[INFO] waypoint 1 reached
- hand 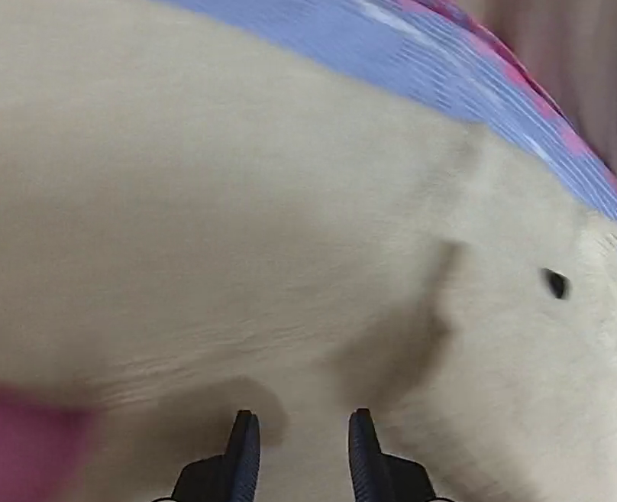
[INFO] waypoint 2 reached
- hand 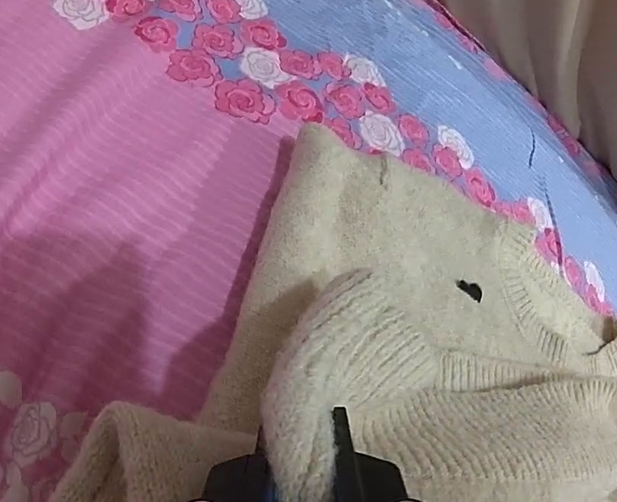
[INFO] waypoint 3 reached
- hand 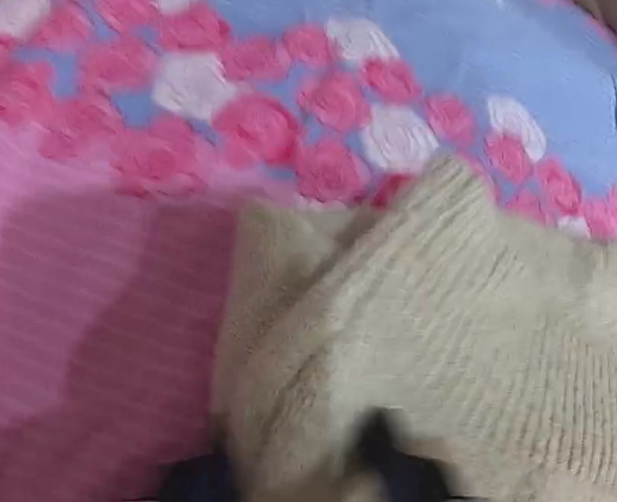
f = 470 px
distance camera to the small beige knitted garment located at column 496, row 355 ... 6 inches
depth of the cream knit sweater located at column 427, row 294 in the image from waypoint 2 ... 10 inches
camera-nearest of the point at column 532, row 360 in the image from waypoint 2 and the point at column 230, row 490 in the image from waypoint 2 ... the point at column 230, row 490 in the image from waypoint 2
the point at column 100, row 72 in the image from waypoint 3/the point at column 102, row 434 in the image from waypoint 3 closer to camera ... the point at column 102, row 434 in the image from waypoint 3
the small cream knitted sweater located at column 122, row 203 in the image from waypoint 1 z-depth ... 6 inches
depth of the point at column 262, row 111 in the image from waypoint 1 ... 8 inches
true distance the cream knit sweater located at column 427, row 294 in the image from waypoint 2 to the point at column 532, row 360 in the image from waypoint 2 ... 4 inches
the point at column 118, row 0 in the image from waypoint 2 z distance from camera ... 10 inches
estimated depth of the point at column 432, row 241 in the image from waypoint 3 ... 6 inches
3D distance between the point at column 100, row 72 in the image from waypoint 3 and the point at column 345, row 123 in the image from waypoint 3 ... 4 inches
